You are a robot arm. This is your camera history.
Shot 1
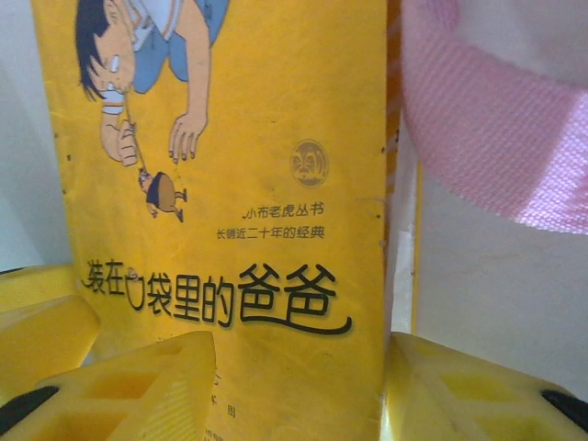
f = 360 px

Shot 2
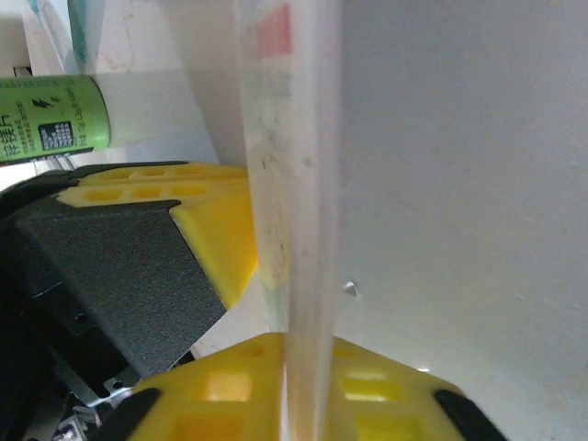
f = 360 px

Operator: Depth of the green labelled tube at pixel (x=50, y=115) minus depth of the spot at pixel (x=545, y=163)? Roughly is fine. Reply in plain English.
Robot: Estimated 14 centimeters.
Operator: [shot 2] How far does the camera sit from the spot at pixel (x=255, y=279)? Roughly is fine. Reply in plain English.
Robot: I'd say 16 centimeters.
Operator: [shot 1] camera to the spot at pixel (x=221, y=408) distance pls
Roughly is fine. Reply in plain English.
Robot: Close to 12 centimeters.
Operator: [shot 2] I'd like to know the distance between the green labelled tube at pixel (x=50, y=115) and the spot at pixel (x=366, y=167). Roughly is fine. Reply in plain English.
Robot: ~20 centimeters
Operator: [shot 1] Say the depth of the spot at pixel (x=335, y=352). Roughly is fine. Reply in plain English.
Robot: The depth is 9 centimeters.
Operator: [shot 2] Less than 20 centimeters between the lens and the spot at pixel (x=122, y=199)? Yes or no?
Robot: Yes.
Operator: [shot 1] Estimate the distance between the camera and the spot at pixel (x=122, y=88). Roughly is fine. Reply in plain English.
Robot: I'd say 11 centimeters.
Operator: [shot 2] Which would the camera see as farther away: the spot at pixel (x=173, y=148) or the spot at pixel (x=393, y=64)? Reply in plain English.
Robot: That would be the spot at pixel (x=173, y=148).
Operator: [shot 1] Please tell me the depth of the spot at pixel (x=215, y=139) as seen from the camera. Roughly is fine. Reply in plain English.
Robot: Depth: 10 centimeters.
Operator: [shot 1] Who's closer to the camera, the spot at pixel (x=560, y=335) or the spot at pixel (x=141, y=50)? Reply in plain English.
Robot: It's the spot at pixel (x=560, y=335).
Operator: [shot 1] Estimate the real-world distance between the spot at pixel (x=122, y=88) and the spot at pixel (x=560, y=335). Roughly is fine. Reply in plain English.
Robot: Straight line: 14 centimeters.
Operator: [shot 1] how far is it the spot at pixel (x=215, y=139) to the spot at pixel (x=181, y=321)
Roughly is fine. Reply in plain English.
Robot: Somewhere around 6 centimeters.
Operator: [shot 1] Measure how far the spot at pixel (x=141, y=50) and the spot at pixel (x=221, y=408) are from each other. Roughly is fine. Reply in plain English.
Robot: Approximately 11 centimeters.
